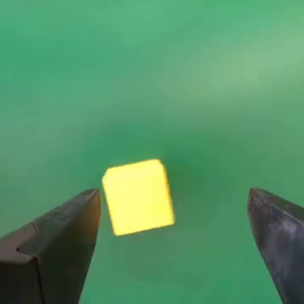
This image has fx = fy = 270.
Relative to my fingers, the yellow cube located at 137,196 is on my left.
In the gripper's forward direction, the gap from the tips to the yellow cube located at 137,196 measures 28 millimetres.
